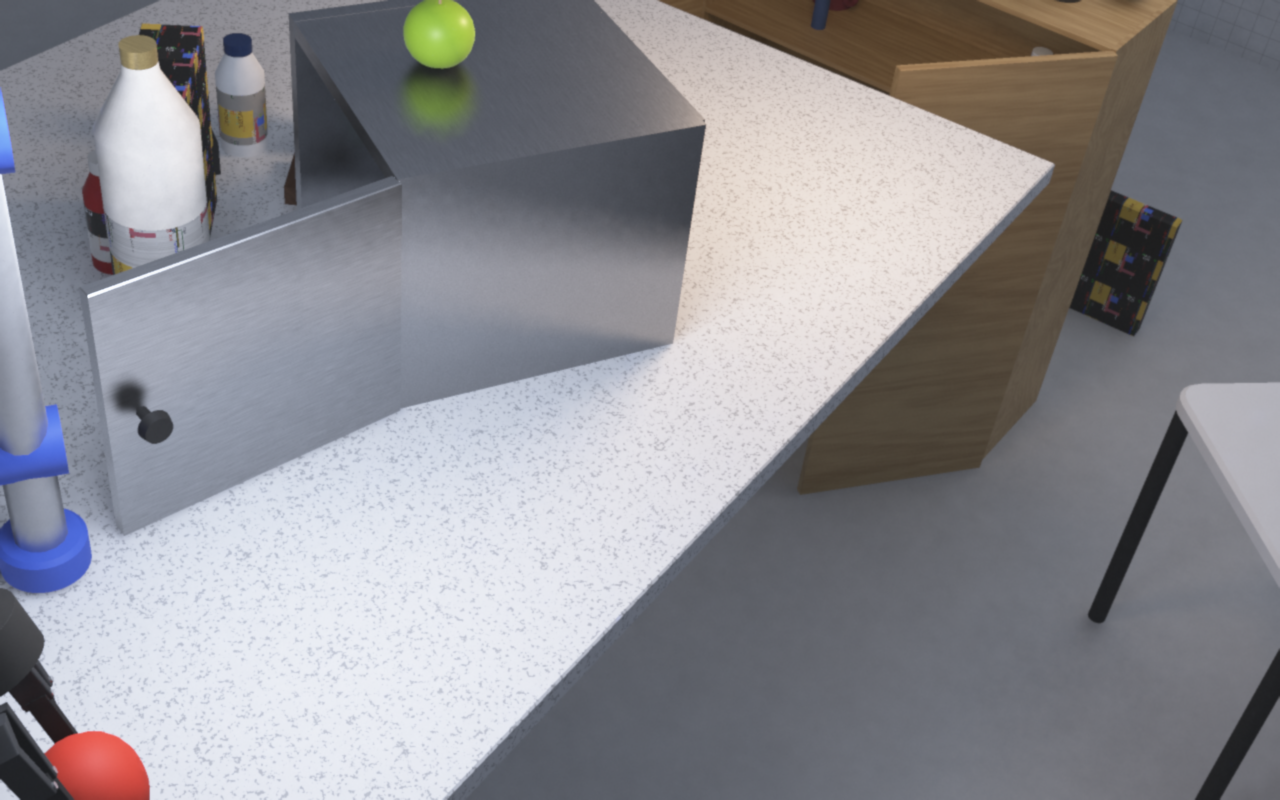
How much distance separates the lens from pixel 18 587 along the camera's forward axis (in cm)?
126.1

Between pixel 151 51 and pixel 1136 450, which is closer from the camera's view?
pixel 151 51

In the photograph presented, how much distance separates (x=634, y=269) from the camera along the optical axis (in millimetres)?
1499

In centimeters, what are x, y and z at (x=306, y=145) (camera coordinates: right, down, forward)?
(-33.0, -25.2, 157.9)

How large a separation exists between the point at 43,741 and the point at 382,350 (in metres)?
0.433

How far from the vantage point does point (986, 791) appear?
2224mm

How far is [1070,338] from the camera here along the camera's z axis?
3040mm

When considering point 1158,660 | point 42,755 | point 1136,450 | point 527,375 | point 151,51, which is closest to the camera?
point 42,755

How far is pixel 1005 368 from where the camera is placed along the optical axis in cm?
257.9

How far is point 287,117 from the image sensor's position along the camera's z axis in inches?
71.99

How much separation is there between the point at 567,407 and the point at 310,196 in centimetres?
36.1

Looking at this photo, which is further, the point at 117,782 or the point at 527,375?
the point at 527,375

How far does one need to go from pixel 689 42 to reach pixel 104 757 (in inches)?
52.60

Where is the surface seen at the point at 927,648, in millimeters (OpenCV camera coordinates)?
(434, 376, 2412)

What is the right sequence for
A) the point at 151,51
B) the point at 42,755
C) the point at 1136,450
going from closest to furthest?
the point at 42,755 → the point at 151,51 → the point at 1136,450

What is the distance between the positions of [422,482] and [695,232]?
0.490 metres

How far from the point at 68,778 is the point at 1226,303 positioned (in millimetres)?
2715

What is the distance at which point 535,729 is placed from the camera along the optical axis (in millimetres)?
2223

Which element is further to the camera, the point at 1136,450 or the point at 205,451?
the point at 1136,450

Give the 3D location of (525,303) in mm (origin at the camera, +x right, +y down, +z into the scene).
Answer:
(-105, -88, 1463)

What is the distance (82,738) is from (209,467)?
38.1 centimetres

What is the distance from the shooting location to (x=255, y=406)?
1337 mm

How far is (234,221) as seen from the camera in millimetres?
1667
